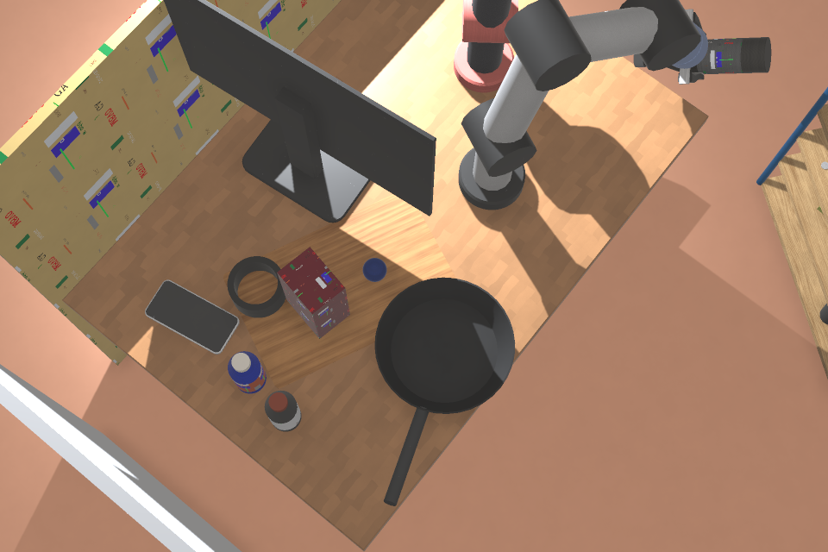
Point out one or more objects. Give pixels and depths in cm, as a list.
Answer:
- box [314, 292]: 189.1 cm

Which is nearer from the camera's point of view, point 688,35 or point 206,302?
point 688,35

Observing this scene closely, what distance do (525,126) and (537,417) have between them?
106.6 cm

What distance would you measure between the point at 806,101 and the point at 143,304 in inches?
71.98

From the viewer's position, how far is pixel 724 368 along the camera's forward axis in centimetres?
278.7

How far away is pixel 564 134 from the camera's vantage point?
2.156 metres

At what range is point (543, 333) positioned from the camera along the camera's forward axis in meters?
2.811

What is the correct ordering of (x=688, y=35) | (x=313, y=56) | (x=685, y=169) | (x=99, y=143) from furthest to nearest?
(x=685, y=169) > (x=313, y=56) > (x=99, y=143) > (x=688, y=35)

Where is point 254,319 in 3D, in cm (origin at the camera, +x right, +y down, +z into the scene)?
(-28.1, 7.7, 204.7)

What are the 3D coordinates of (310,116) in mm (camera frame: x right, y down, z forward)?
(-169, -260, 1892)

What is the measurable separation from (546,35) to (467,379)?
641 mm

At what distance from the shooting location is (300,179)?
2.116 m

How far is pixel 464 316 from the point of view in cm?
204.6

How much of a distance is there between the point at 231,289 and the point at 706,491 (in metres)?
1.298

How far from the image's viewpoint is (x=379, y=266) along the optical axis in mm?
2035

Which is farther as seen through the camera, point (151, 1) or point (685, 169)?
point (685, 169)

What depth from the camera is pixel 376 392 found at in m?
2.010

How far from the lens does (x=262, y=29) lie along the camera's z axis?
2.271 metres
